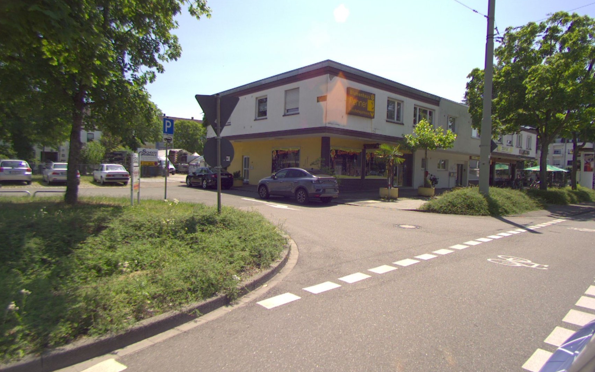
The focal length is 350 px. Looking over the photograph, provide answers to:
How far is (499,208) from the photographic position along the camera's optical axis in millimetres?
14024

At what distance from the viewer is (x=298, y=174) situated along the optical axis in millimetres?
15317

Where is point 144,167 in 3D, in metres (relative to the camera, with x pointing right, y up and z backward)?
(-15.31, 1.77, -34.30)

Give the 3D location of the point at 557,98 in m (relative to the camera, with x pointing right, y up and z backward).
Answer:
(13.39, 4.36, -17.87)

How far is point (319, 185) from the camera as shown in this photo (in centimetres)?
1479

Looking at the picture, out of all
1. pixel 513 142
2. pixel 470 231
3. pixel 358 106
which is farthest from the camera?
pixel 513 142

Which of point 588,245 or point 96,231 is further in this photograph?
point 588,245

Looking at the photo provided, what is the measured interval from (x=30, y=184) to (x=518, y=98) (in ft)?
100

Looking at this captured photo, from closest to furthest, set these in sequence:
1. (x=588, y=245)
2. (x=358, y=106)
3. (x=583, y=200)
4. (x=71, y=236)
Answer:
(x=71, y=236) → (x=588, y=245) → (x=358, y=106) → (x=583, y=200)

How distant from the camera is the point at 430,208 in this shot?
14235mm

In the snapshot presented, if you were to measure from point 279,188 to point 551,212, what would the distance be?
11.9m

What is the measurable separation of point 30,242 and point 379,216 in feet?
31.9

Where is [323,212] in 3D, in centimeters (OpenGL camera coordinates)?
(93, -93, -1245)

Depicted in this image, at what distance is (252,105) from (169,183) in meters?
9.51

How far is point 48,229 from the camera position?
464 cm

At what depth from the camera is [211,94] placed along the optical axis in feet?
21.4

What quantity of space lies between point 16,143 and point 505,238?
1523 inches

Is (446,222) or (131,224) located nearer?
(131,224)

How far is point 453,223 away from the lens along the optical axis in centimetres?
1075

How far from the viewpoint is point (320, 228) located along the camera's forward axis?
914cm

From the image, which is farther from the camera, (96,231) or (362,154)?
(362,154)

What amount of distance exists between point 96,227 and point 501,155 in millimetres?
41580

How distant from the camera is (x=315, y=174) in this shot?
1519 centimetres
